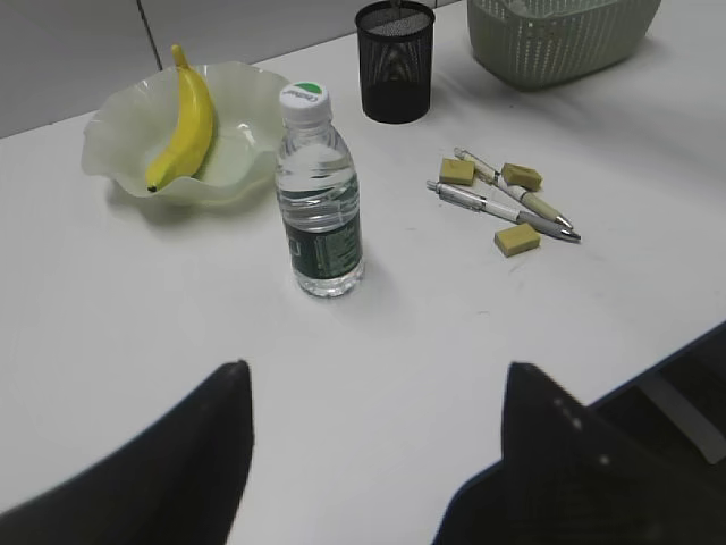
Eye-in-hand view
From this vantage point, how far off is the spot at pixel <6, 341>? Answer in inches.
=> ~17.2 in
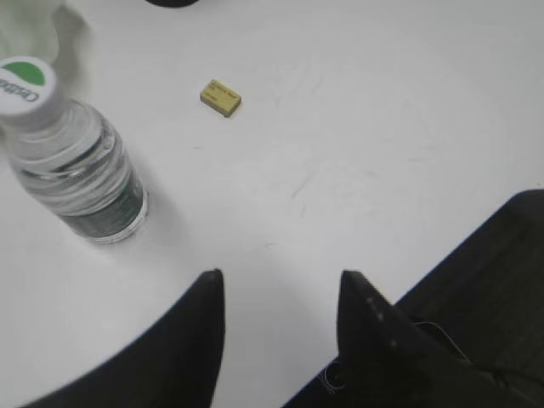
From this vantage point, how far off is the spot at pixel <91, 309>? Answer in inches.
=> ~11.9 in
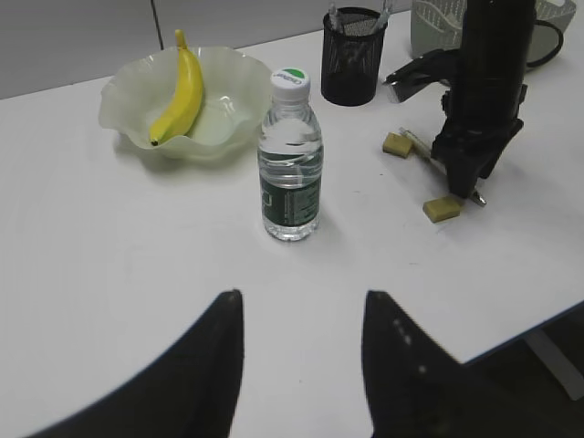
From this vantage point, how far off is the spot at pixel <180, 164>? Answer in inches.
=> ~20.8 in
